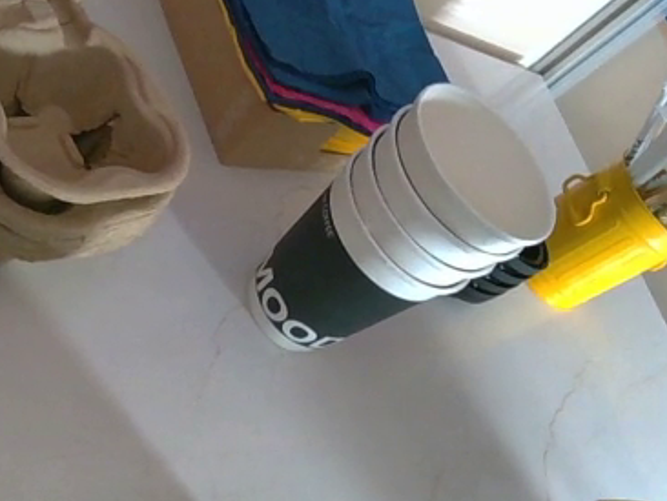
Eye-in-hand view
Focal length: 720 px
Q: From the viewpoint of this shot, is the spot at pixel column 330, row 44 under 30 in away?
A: Yes
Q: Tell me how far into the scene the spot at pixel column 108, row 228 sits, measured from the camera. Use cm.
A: 30.1
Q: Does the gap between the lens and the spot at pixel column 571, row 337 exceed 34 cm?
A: Yes
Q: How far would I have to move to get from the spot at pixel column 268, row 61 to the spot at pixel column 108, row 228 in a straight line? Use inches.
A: 6.8
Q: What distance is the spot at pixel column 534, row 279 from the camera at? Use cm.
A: 63.0
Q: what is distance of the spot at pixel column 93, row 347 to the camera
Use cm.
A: 34.0
